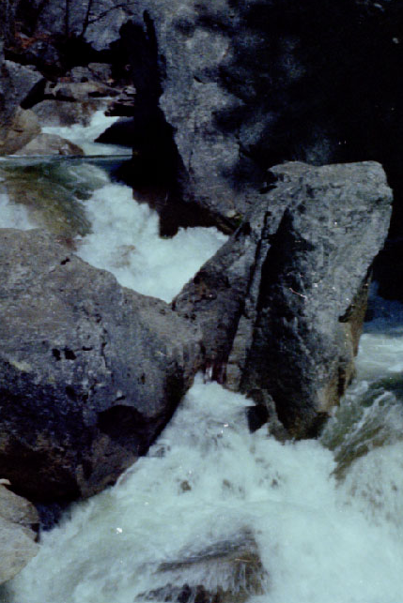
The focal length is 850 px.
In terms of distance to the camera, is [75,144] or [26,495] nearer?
[26,495]

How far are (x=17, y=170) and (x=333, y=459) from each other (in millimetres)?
4694

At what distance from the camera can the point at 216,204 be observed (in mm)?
7664

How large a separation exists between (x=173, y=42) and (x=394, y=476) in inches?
200

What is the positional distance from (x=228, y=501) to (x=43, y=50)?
1075cm

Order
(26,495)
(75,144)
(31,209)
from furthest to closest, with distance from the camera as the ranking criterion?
(75,144) > (31,209) > (26,495)

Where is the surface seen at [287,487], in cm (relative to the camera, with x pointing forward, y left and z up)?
(482, -49, -105)

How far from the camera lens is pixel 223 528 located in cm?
434

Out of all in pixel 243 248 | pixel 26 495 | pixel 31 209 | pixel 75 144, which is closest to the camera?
pixel 26 495

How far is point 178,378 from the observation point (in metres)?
5.12

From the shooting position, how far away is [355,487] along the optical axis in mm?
4718

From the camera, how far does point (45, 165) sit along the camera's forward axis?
28.1 ft

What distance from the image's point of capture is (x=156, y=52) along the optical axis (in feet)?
26.7

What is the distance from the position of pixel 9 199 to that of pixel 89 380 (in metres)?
3.62

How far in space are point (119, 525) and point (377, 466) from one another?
4.74 ft

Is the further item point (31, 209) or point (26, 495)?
point (31, 209)

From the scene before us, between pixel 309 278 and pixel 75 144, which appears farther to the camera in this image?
pixel 75 144

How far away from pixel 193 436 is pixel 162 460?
27 cm

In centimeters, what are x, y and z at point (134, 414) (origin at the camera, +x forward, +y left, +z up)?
(471, 37, -63)

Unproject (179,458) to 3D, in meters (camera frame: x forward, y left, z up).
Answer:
(4.93, 0.12, -0.91)

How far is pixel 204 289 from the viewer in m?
5.74

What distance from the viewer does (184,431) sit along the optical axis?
5081 mm

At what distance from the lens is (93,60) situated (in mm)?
14238
